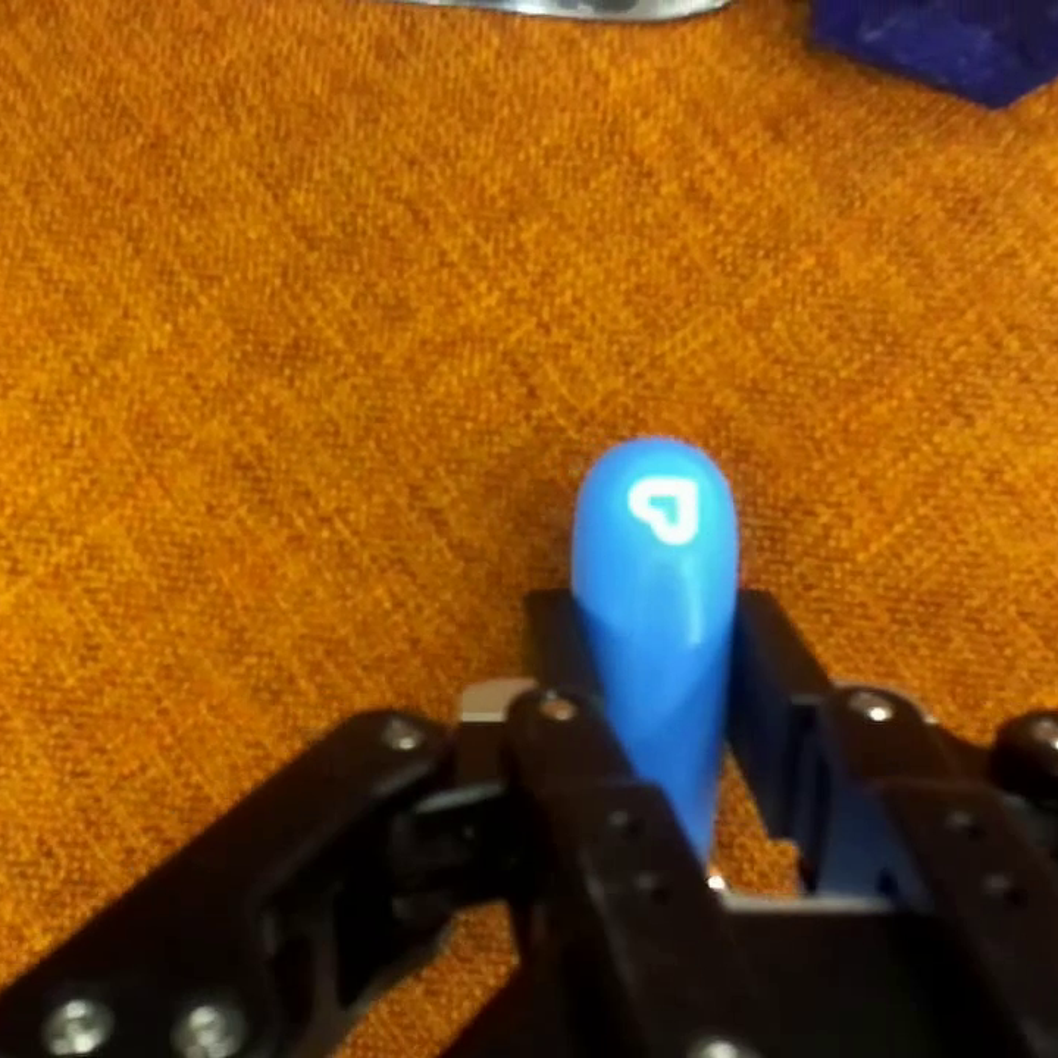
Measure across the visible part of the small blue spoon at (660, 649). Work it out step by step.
True size ~ 1.9 cm
Edges: (591, 649), (728, 649)
Size in the image = 728 - 591 = 137 px
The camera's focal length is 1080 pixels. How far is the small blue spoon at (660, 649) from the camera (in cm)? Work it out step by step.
Distance from the camera = focal length * true size / size in the image = 1080 * 1.9 / 137 = 15.0 cm
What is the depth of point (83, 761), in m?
0.17
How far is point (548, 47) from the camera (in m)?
0.19
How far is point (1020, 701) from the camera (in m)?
0.17
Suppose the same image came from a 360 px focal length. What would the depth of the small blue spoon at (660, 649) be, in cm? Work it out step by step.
Distance from the camera = focal length * true size / size in the image = 360 * 1.9 / 137 = 5.0 cm
